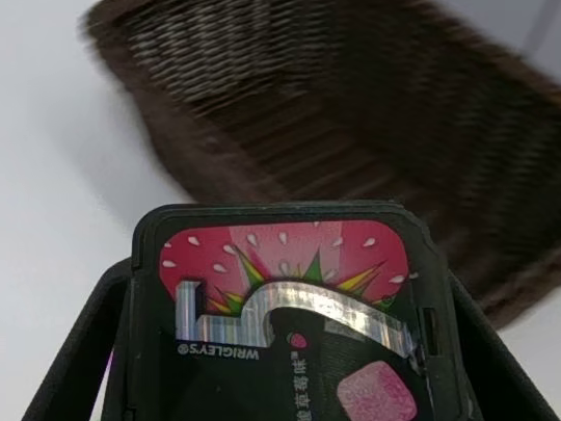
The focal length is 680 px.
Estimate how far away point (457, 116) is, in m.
0.407
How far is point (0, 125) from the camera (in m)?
0.481
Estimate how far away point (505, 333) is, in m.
0.398
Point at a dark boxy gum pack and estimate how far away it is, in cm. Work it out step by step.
Position in the image: (300, 391)
Opposite edges: (129, 376), (462, 368)
Size in pixels = sqrt((462 - 129)**2 + (376 - 368)**2) = 333 px
True size ~ 4.8 cm
Depth = focal length * true size / size in pixels = 680 * 4.8 / 333 = 9.8 cm
